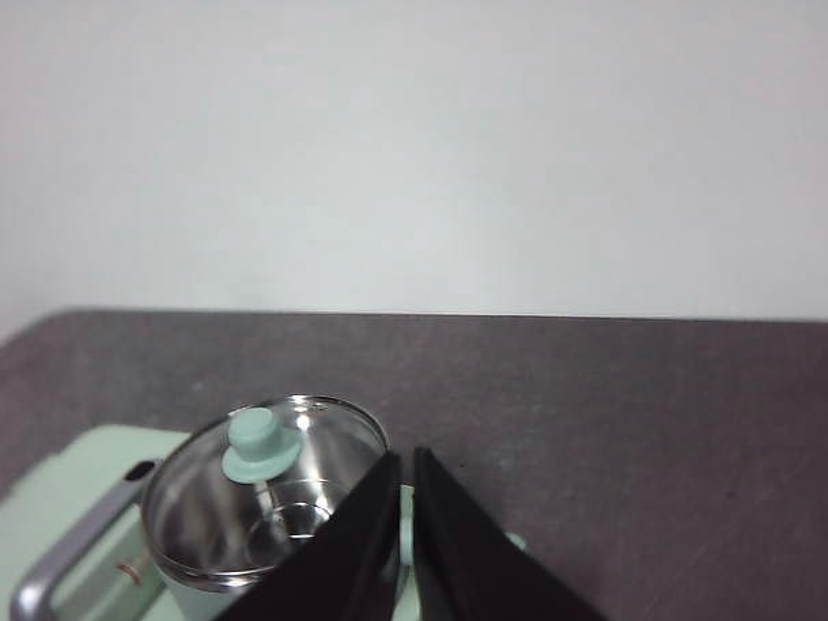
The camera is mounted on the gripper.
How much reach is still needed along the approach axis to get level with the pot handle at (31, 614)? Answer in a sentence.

Projected onto the approach axis, the distance from the fingertips to the pot handle at (31, 614) comes to 16.8 centimeters.

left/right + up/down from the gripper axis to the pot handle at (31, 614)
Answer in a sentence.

The alignment correction needed for the pot handle at (31, 614) in the tool frame is 21.7 centimeters left and 21.5 centimeters down.

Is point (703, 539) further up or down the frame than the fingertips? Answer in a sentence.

Point (703, 539) is further down in the frame.

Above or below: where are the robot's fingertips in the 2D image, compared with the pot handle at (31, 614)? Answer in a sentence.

In the 2D image, the robot's fingertips are above the pot handle at (31, 614).

